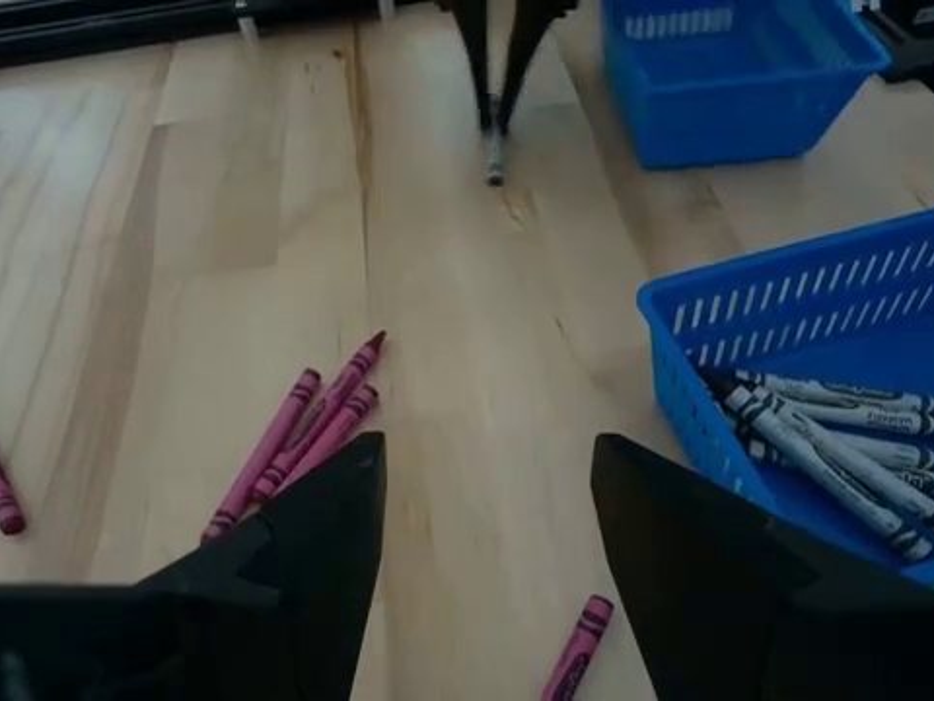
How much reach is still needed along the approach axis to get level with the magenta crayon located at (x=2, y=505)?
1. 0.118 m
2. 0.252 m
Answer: 1. 0.118 m
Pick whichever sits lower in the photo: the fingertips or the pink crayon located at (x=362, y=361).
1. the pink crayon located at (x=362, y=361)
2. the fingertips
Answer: 2. the fingertips
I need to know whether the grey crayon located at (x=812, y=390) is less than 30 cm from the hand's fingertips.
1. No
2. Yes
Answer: 2. Yes
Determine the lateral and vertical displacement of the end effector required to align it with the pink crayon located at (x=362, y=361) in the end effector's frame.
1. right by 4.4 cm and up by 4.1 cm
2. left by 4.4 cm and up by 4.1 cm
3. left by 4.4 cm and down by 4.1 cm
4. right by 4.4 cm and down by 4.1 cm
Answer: 3. left by 4.4 cm and down by 4.1 cm
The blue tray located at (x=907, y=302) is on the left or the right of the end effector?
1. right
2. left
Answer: 1. right
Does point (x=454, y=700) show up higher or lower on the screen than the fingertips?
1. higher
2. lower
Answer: 2. lower
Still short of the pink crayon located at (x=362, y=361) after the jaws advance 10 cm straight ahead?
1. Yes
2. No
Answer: 1. Yes
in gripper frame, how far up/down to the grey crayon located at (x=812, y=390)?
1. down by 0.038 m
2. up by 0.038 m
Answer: 1. down by 0.038 m
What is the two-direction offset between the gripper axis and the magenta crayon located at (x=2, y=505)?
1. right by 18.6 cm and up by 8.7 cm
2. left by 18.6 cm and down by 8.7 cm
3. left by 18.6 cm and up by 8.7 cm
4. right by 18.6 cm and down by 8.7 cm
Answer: 2. left by 18.6 cm and down by 8.7 cm
